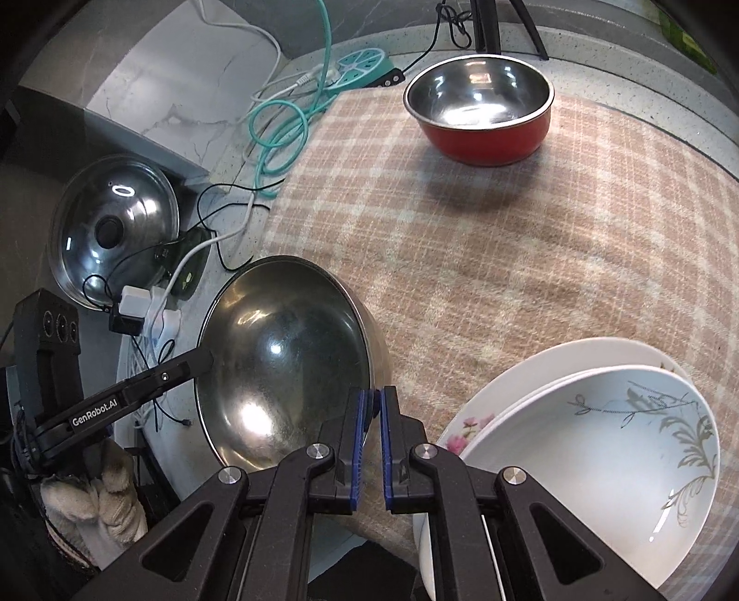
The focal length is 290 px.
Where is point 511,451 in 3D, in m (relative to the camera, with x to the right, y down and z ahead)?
(0.077, 0.072, 0.131)

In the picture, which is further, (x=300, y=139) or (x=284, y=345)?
(x=300, y=139)

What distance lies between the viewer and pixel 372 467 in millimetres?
206

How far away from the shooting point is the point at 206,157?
0.359 metres

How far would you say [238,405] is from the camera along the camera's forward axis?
18.8 cm

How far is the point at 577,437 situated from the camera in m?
0.126

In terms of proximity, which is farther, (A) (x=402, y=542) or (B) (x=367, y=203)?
(B) (x=367, y=203)

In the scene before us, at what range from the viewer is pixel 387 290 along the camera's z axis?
222 millimetres

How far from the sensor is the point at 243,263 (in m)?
0.359

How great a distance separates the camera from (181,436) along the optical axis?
0.395 metres

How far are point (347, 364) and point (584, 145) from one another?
263 millimetres

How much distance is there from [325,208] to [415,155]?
0.100m

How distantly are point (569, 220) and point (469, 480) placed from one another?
191 millimetres

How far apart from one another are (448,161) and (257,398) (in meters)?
0.244

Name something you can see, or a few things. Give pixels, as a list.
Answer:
- pot lid (111, 231)
- teal power strip (362, 65)

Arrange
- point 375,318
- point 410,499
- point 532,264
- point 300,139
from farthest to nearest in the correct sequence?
point 300,139, point 375,318, point 532,264, point 410,499

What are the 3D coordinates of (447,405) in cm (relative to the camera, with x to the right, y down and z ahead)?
(5.4, 5.9, 19.1)

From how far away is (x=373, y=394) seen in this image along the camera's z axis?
0.134 meters
